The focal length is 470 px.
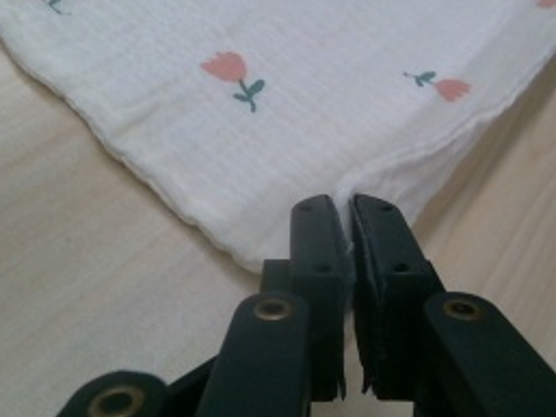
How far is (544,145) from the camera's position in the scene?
0.197 meters

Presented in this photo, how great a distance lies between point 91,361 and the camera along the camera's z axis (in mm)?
116

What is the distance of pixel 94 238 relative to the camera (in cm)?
13.3

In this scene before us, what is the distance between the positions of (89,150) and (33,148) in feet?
0.053

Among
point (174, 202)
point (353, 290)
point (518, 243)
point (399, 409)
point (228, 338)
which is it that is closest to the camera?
point (228, 338)

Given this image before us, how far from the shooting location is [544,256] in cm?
16.3

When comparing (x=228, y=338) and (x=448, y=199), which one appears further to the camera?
(x=448, y=199)

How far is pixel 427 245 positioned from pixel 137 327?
9.4 centimetres

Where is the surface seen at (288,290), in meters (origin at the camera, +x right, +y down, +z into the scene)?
(0.002, 0.014, 0.083)

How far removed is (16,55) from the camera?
164 mm

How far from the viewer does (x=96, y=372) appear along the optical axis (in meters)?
0.115

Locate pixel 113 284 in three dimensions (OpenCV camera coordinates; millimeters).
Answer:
(-44, 20, 128)

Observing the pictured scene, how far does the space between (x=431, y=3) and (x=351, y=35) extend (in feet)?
0.199

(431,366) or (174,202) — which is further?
(174,202)

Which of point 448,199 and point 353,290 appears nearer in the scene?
point 353,290

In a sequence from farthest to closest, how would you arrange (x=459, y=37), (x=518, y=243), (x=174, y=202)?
(x=459, y=37), (x=518, y=243), (x=174, y=202)

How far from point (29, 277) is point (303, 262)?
8.2 centimetres

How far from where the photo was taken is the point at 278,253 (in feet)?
0.414

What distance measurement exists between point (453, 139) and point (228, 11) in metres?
0.107

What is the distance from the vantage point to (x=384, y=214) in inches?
3.84

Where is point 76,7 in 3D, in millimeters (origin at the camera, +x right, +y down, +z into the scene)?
(-78, -78, 184)

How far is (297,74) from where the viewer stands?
18.5cm

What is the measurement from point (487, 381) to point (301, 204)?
0.195 ft
